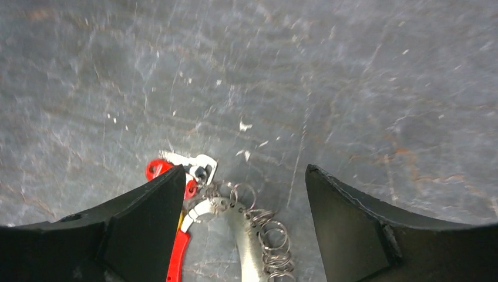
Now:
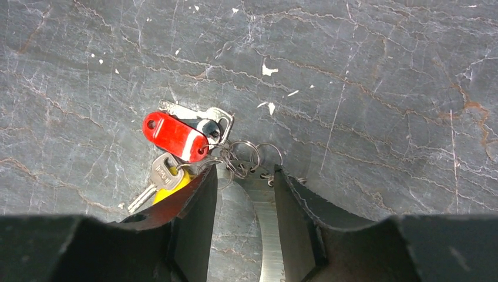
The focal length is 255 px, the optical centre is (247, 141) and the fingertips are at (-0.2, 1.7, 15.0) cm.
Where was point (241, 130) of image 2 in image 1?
[223, 173]
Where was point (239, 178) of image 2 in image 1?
[221, 212]
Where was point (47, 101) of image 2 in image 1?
[70, 151]
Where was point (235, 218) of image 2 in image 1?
[219, 247]
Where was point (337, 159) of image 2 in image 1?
[300, 195]
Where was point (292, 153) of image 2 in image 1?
[264, 191]
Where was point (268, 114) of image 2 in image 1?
[245, 160]
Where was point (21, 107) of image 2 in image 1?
[48, 157]
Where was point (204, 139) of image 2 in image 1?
[193, 180]
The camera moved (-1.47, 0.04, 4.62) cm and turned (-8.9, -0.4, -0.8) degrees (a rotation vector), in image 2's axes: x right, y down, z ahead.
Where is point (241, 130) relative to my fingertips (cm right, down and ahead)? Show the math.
Match in image 1: (223, 173)
Lens distortion: small
With the camera's turn undone = (223, 173) rotated by (8.9, 0.4, 0.8) degrees = (225, 133)
Parallax in x = 225 - 241 = -16 px
Pixels from centre = 225 - 247 = -22 px
Depth = (focal length * move right - pixels from centre * move ahead) / parallax = (255 * (-1.47) - (-22) * 4.62) / (-16) = (-374.85 - (-101.64)) / (-16) = -273.21 / (-16) = 17.1 cm
Right of the camera = (x - centre x) * depth / focal length = (241 - 247) * 17.1 / 255 = -0.4 cm
Down from the camera = (y - centre y) * depth / focal length = (130 - 141) * 17.1 / 255 = -0.7 cm
From the fingertips = (right, down, depth) - fingertips = (-0.4, -0.7, 17.1) - (-0.2, 1.7, 15.0) = (-0.2, -2.4, 2.1) cm
Between the fingers? no
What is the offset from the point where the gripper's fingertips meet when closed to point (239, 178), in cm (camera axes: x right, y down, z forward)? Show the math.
Match in image 1: (221, 212)
Lens distortion: small
With the camera's turn undone = (221, 212) rotated by (8.9, 0.4, 0.8) degrees = (223, 170)
Parallax in x = 223 - 239 = -16 px
Pixels from centre = 223 - 247 = -24 px
Depth = (focal length * move right - pixels from centre * move ahead) / parallax = (255 * (-1.47) - (-24) * 4.62) / (-16) = (-374.85 - (-110.88)) / (-16) = -263.97 / (-16) = 16.5 cm
Right of the camera = (x - centre x) * depth / focal length = (239 - 247) * 16.5 / 255 = -0.5 cm
Down from the camera = (y - centre y) * depth / focal length = (178 - 141) * 16.5 / 255 = 2.4 cm
From the fingertips = (right, down, depth) - fingertips = (-0.5, 2.4, 16.5) - (-0.2, 1.7, 15.0) = (-0.3, 0.7, 1.5) cm
Between the fingers? maybe
